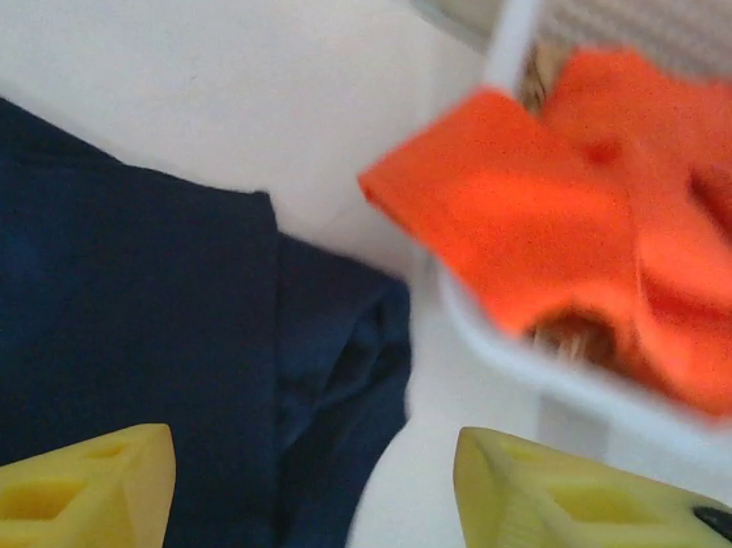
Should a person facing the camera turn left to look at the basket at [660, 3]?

yes

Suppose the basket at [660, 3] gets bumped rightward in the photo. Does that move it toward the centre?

no

